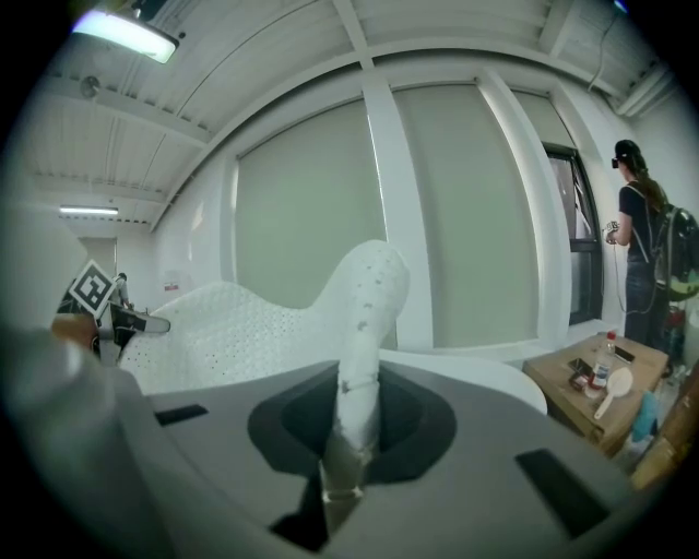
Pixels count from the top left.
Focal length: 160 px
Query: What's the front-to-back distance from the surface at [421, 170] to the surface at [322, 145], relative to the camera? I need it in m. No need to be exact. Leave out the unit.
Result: 0.21
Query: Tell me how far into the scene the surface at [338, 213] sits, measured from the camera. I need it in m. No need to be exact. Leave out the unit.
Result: 1.16
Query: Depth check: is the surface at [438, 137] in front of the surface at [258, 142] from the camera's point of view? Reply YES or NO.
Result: YES
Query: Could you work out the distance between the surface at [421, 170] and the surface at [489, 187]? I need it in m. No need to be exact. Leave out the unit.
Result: 0.48
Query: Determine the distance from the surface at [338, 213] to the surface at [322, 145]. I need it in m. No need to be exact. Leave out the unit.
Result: 0.67
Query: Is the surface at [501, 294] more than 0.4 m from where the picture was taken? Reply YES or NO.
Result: YES
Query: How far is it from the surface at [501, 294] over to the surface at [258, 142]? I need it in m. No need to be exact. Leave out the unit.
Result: 2.62
